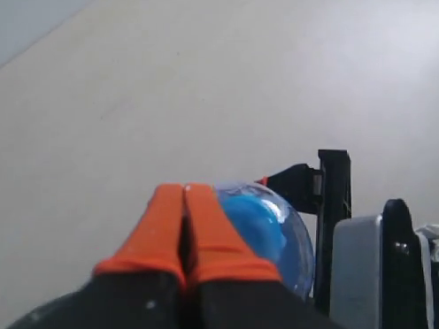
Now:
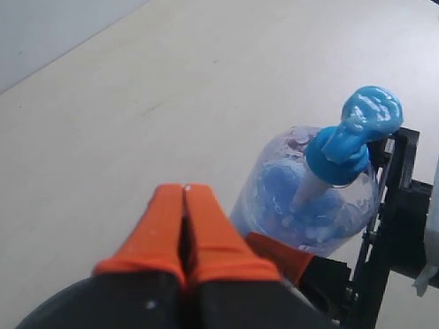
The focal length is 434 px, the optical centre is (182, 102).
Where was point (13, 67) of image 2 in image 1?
out of view
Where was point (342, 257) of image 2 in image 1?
hidden
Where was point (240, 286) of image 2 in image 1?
on the gripper
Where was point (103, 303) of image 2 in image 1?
on the gripper
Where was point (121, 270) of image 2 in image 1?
on the gripper
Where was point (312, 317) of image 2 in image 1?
on the gripper
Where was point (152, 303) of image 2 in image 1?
on the gripper
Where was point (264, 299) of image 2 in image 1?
on the gripper
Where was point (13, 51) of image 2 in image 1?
out of view
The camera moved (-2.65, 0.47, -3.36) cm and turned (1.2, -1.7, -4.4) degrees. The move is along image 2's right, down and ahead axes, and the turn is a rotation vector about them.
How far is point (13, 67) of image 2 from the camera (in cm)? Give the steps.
Same point in image 1: out of view, so can't triangulate
Estimated depth ≈ 51.1 cm
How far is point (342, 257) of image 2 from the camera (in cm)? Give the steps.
Same point in image 1: hidden, so can't triangulate
Estimated depth ≈ 44.5 cm
